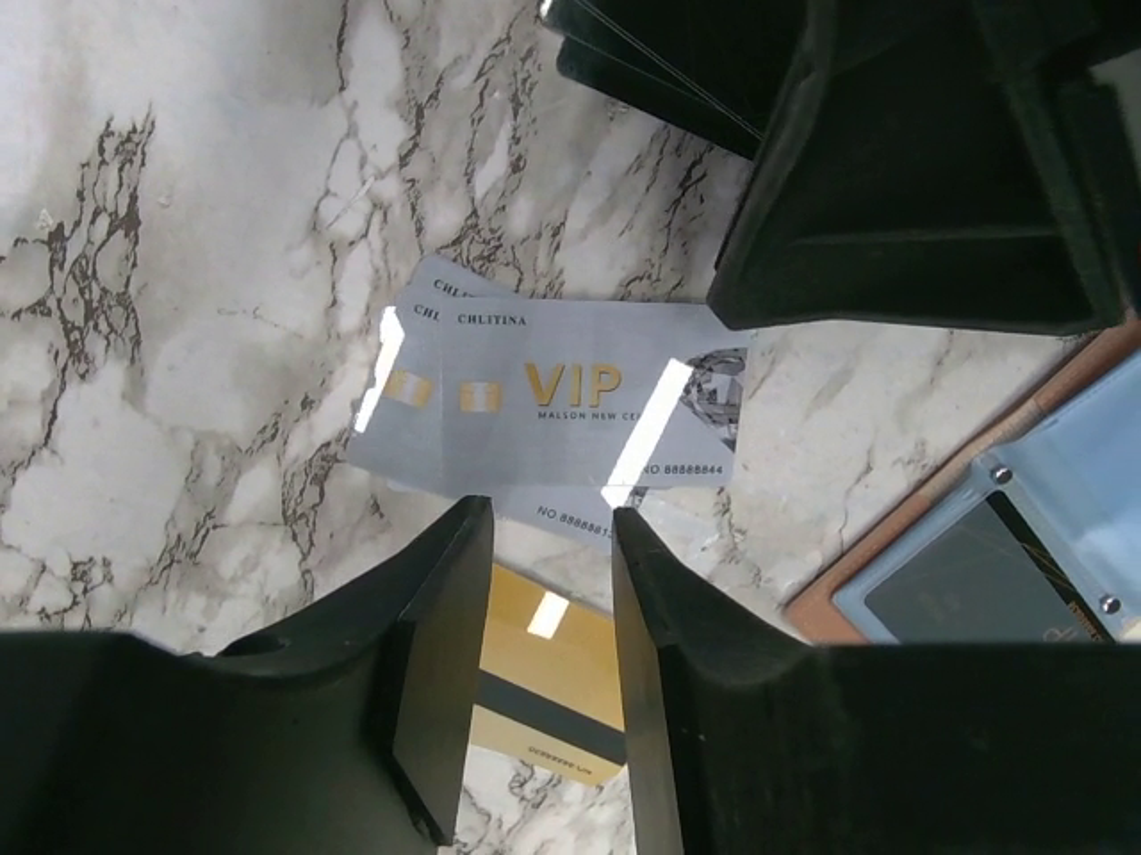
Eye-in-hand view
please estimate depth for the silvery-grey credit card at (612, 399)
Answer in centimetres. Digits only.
19.8
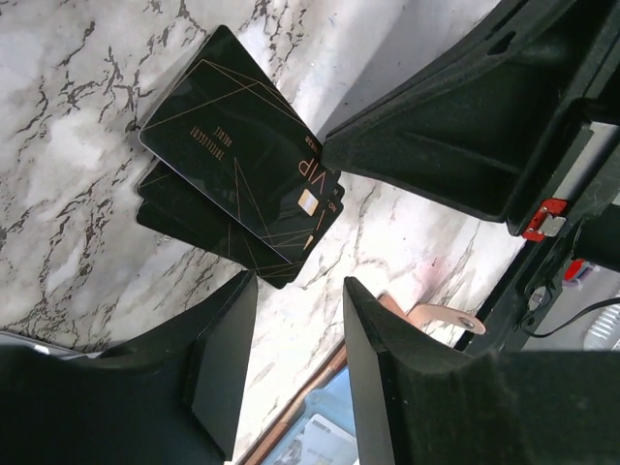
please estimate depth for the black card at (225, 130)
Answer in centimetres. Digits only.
14.1
